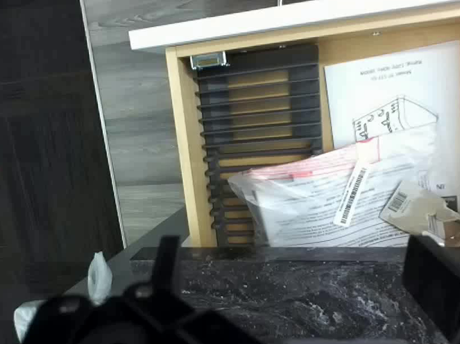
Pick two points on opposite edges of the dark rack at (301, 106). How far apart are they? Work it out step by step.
Real span ≈ 15.0 cm
Edge pixels: (205, 151), (321, 138)
Span in pixels = √((321 − 205)² + (151 − 138)²) = 117 px
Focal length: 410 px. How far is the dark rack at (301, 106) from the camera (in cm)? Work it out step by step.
Distance = focal length × real span / span in pixels = 410 × 15.0 / 117 = 52.6 cm
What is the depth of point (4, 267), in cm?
174.1
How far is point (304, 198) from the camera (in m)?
0.51
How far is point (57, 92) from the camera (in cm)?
145.0
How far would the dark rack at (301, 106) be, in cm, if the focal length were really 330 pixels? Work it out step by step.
Distance = focal length × real span / span in pixels = 330 × 15.0 / 117 = 42.3 cm
